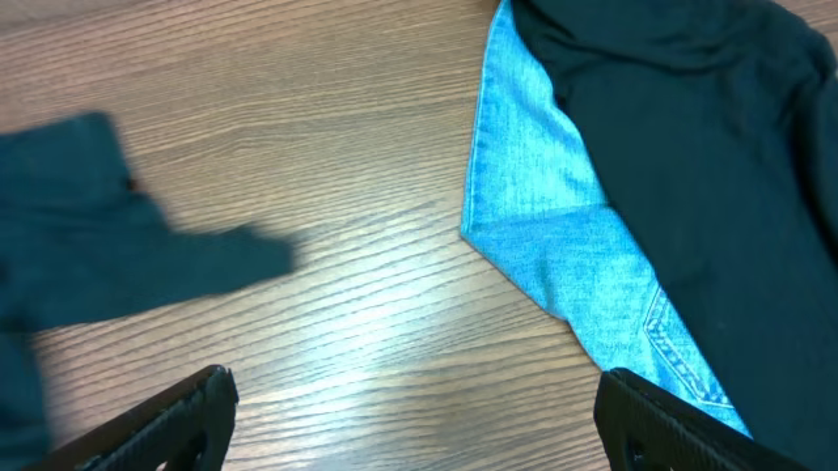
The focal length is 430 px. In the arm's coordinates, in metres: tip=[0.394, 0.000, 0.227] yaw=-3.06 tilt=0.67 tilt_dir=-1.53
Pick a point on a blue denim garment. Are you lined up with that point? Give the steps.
Blue denim garment: pixel (575, 249)
Spot straight below the gripper: (405, 354)
Offset right in the image ≈ 0.129 m
Offset up in the image ≈ 0.079 m
Image right, in the arm's axes = (cos(yaw), sin(yaw)) = (cos(-3.06), sin(-3.06)) = (-0.997, -0.082)
Image up, in the arm's axes = (-sin(yaw), cos(yaw)) = (0.082, -0.997)
Move = offset right × image right + offset up × image up = 0.129 × (-0.997, -0.082) + 0.079 × (0.082, -0.997) = (-0.122, -0.089) m
New position = tip + move = (0.394, 0.000) + (-0.122, -0.089) = (0.272, -0.089) m
Distance to move = √((-0.122)² + (-0.089)²) = 0.151 m
Lined up (within 0.02 m)? 0.151 ≥ 0.02, so no
